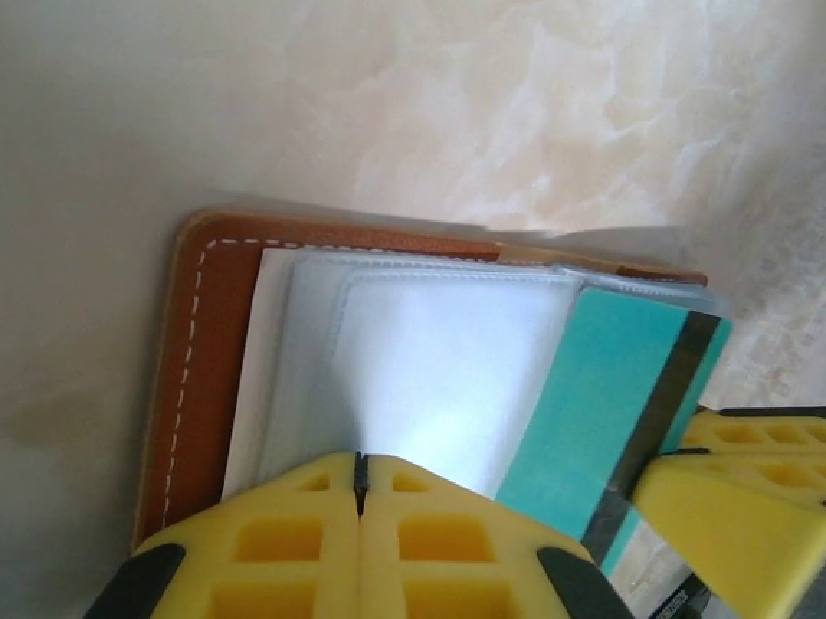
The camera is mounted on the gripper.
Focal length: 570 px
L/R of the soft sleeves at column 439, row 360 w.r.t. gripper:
right
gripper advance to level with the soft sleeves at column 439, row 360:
0.4 inches
